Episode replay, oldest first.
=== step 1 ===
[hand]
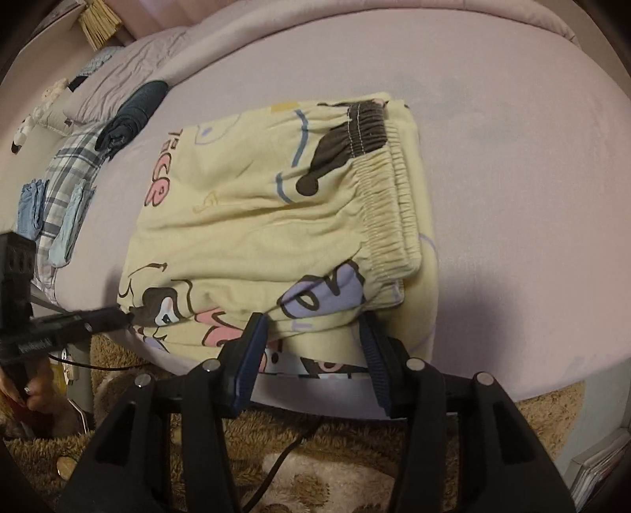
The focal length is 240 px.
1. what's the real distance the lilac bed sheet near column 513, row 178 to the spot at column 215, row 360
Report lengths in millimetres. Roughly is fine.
177
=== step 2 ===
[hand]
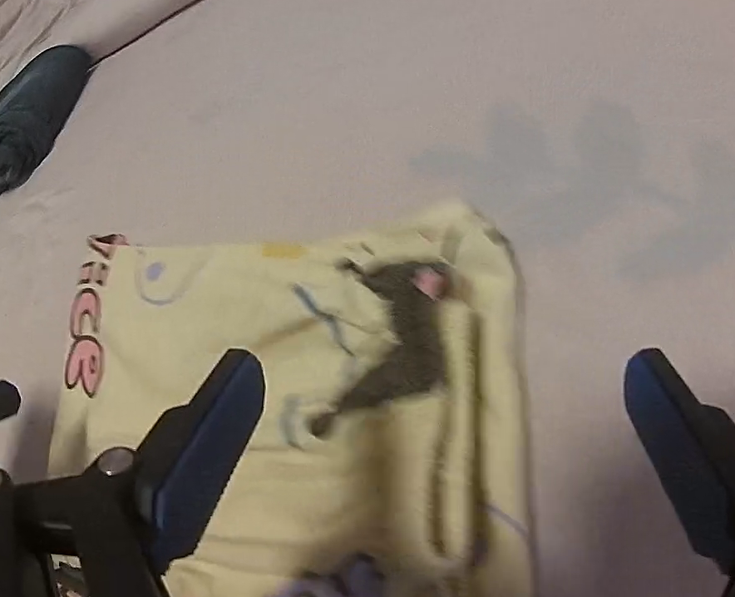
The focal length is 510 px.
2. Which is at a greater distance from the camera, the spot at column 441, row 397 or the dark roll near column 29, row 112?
dark roll near column 29, row 112
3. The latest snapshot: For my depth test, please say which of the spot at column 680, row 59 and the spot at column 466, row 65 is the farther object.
spot at column 466, row 65
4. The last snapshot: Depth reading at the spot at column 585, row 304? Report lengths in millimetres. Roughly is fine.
159
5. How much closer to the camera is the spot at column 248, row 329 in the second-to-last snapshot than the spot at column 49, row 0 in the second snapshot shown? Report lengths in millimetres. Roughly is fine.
694
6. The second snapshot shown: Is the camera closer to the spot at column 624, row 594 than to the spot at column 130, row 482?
nope
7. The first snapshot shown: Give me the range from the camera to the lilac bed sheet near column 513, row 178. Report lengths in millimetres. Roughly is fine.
101
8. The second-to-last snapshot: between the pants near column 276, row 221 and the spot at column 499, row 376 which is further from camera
pants near column 276, row 221
